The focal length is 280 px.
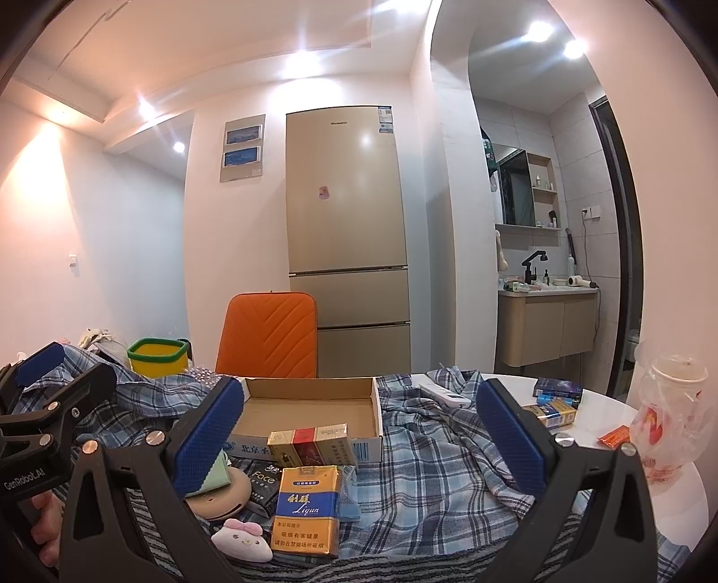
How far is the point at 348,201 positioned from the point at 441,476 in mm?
1113

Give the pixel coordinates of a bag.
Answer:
[673,403]

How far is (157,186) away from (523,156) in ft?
12.636

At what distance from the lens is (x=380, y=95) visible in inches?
62.52

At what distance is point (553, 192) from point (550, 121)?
2.410ft

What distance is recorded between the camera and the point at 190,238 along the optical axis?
65.43 inches

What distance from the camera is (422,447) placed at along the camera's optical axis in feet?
1.024

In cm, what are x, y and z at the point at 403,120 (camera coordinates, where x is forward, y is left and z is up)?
(161.7, -31.7, 125.2)

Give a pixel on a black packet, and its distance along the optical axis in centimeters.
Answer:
(263, 486), 21.9 centimeters

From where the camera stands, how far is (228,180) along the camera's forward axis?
1.628 metres

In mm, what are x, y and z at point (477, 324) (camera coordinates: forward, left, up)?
(1300, -603, -124)

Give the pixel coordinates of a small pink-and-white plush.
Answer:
(242, 541)

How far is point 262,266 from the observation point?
1694 millimetres

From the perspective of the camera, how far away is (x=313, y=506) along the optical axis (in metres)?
0.177

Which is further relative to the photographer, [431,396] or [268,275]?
[268,275]

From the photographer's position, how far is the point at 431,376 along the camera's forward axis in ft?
1.818

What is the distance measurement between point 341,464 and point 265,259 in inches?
62.91

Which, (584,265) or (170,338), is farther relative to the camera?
(170,338)

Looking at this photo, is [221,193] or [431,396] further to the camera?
[221,193]

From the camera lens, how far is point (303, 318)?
754 mm
